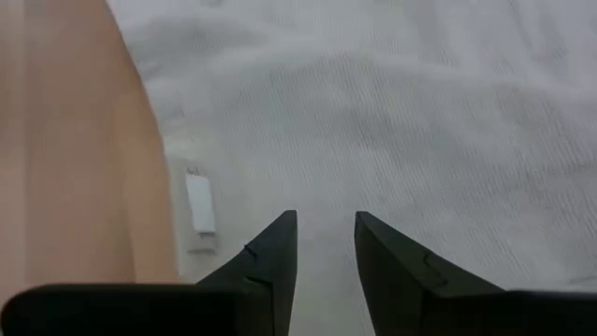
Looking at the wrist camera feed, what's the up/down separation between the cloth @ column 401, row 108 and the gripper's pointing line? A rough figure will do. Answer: Up: 30mm.
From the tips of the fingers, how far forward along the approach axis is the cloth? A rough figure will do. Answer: 62mm.
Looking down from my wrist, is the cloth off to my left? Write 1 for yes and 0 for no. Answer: 0
